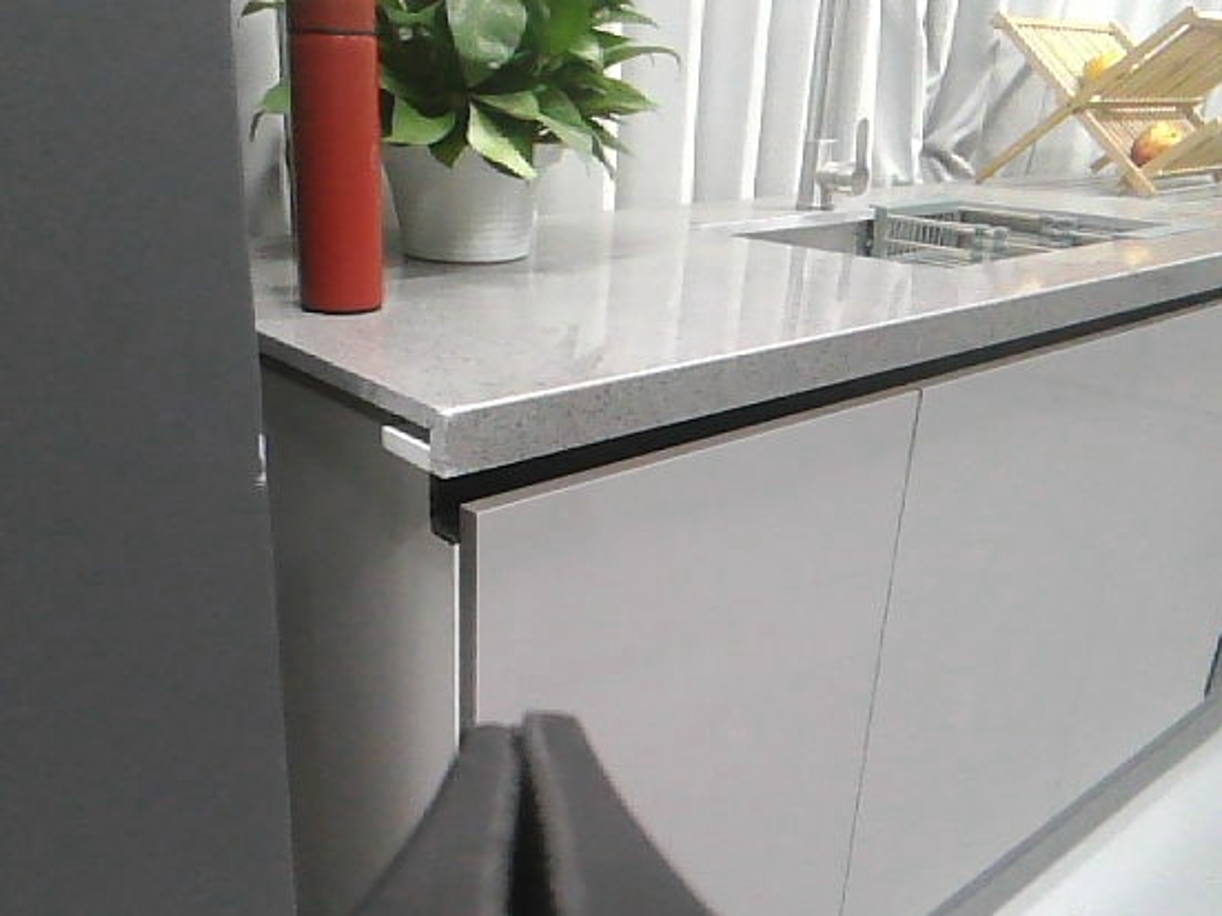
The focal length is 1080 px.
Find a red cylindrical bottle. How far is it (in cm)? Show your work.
Position in the image: (335, 143)
Edges: (292, 151), (381, 149)
Size in the image = sqrt((381 - 292)**2 + (151 - 149)**2) = 89 px
Real size ~ 6.6 cm
Distance from the camera = focal length * real size / size in the image = 1080 * 6.6 / 89 = 80.1 cm
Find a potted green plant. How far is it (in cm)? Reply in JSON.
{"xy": [482, 94], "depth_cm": 97.1}
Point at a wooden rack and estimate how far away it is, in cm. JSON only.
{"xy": [1125, 83], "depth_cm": 190.6}
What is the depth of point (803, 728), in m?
0.983
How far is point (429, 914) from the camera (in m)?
0.077
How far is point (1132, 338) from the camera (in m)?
1.177
